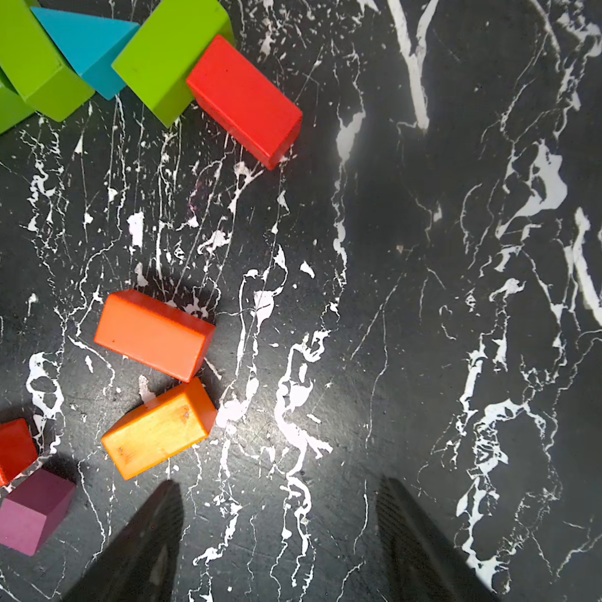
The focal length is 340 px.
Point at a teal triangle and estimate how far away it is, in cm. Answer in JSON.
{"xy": [87, 36], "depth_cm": 17.2}
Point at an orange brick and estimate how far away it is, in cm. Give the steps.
Position in the image: (170, 423)
Endpoints: (146, 402), (174, 455)
Span in the image = sqrt((174 - 146)^2 + (455 - 402)^2) = 60 px
True span: about 3.4 cm
Depth = focal length * true span / span in the image = 340 * 3.4 / 60 = 19.3 cm
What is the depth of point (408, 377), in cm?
22.4
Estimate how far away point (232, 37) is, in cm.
18.5
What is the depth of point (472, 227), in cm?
21.1
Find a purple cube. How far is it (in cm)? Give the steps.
Position in the image: (33, 510)
Endpoints: (4, 499), (59, 523)
Span in the image = sqrt((59 - 4)^2 + (523 - 499)^2) = 60 px
True span: about 3.6 cm
Depth = focal length * true span / span in the image = 340 * 3.6 / 60 = 20.4 cm
